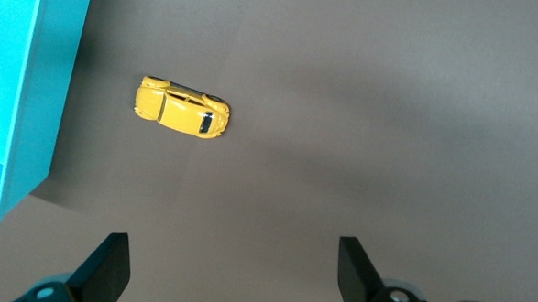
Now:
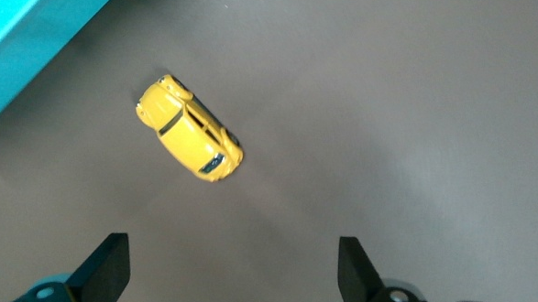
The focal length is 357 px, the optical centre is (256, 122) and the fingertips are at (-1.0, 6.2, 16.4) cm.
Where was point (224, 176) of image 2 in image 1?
[222, 128]
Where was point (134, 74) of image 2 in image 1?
[123, 89]
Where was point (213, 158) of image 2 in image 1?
[203, 118]
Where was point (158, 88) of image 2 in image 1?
[142, 89]
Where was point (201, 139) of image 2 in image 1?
[188, 108]
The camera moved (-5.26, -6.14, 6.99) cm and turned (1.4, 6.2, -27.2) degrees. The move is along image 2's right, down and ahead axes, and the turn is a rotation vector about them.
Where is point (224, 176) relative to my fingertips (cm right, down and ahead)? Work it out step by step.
Same point in image 1: (222, 128)
Lens distortion: small
With the camera's turn undone = (222, 128) rotated by (-1.4, -6.2, 27.2) degrees = (183, 111)
Disparity in y = 111 - 176 = -65 px
Pixels from centre = 111 - 122 = -11 px
Depth = (focal length · move down - pixels from centre · move ahead) / disparity = (357 · (-6.14) - (-11) · 6.99) / (-65) = (-2191.98 - (-76.89)) / (-65) = -2115.09 / (-65) = 32.5 cm
Right of the camera = (x - centre x) · depth / focal length = (224 - 256) · 32.5 / 357 = -2.9 cm
Down from the camera = (y - centre y) · depth / focal length = (176 - 122) · 32.5 / 357 = 4.9 cm
Offset = (right, down, depth) - fingertips = (-2.9, 4.9, 32.5) - (-1.0, 6.2, 16.4) = (-1.9, -1.3, 16.1) cm
Would the fingertips close on that exact spot? no
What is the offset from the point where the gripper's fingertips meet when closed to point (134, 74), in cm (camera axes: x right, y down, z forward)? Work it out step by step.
Same point in image 1: (123, 89)
Lens distortion: small
With the camera's turn undone = (123, 89) rotated by (-1.4, -6.2, 27.2) degrees = (109, 28)
Disparity in y = 28 - 74 = -46 px
Pixels from centre = 28 - 122 = -94 px
Depth = (focal length · move down - pixels from centre · move ahead) / disparity = (357 · (-6.14) - (-94) · 6.99) / (-46) = (-2191.98 - (-657.06)) / (-46) = -1534.92 / (-46) = 33.4 cm
Right of the camera = (x - centre x) · depth / focal length = (134 - 256) · 33.4 / 357 = -11.4 cm
Down from the camera = (y - centre y) · depth / focal length = (74 - 122) · 33.4 / 357 = -4.5 cm
Offset = (right, down, depth) - fingertips = (-11.4, -4.5, 33.4) - (-1.0, 6.2, 16.4) = (-10.4, -10.7, 17.0) cm
Would the fingertips close on that exact spot? no
